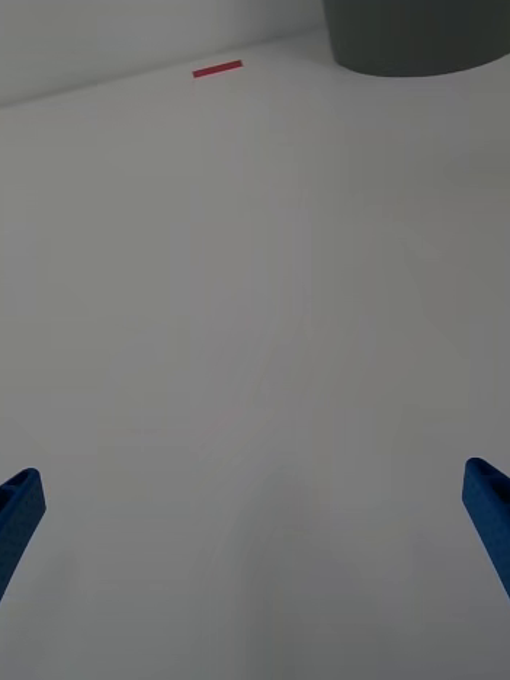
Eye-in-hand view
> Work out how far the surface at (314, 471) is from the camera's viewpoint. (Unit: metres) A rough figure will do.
0.19m
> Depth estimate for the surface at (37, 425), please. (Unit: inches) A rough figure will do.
9in
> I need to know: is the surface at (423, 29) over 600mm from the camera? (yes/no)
No
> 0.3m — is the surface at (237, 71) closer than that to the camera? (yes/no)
No
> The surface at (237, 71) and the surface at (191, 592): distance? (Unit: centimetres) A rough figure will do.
45cm
